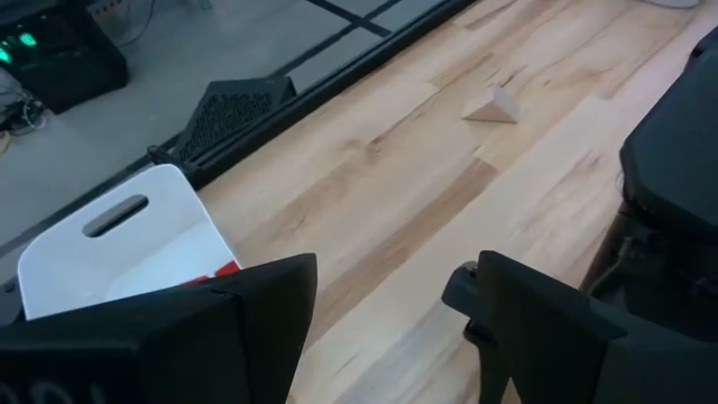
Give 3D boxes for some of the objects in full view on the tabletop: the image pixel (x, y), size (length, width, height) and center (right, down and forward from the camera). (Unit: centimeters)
1. wooden triangular block: [495, 103]; [5.6, 2.7, 2.7]; [14.2, -10.4, 38.9] cm

